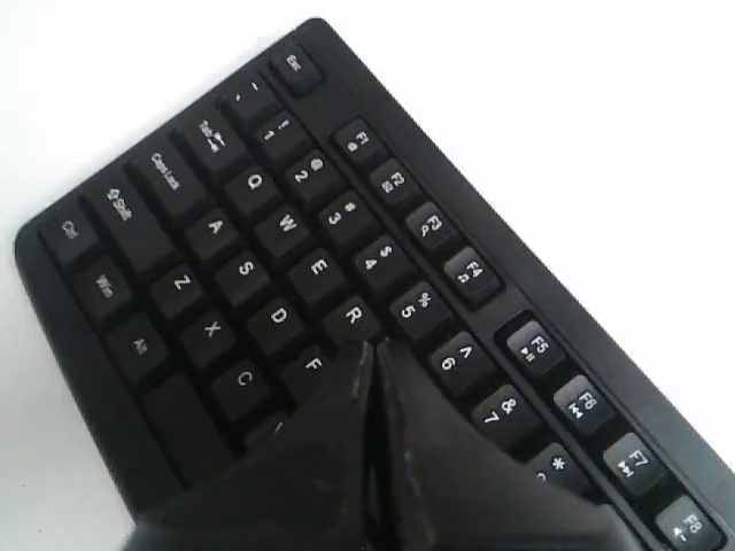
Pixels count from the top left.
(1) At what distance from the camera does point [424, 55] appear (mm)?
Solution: I'd estimate 218 millimetres.
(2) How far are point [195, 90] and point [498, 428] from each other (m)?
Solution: It comes to 0.165 metres.
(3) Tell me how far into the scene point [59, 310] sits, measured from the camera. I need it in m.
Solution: 0.191 metres from the camera.
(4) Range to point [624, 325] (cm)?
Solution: About 18.4 centimetres from the camera.
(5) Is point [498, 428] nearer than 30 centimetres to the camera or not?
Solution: Yes
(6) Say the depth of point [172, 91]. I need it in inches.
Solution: Maybe 8.8 inches.
